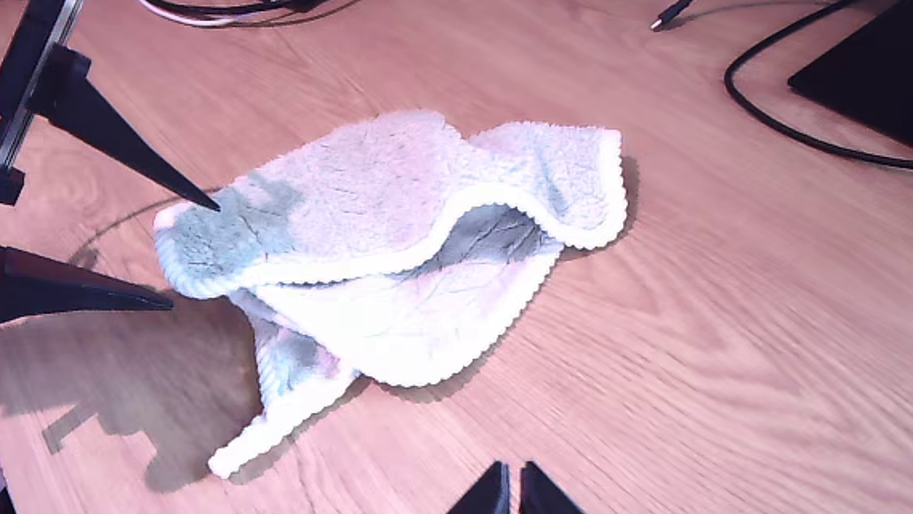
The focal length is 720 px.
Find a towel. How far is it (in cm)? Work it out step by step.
Position in the image: (383, 248)
Opposite edges: (248, 318), (619, 151)
Size in the image = √((619 - 248)² + (318 - 151)²) = 407 px
True size ≈ 20.8 cm
Depth = focal length × true size / size in the image = 720 × 20.8 / 407 = 36.8 cm
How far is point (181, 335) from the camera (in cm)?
38.1
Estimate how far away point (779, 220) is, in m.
0.355
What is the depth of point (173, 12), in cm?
61.4
